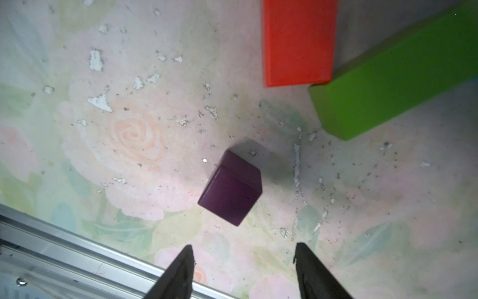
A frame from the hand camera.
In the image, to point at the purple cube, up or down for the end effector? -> up
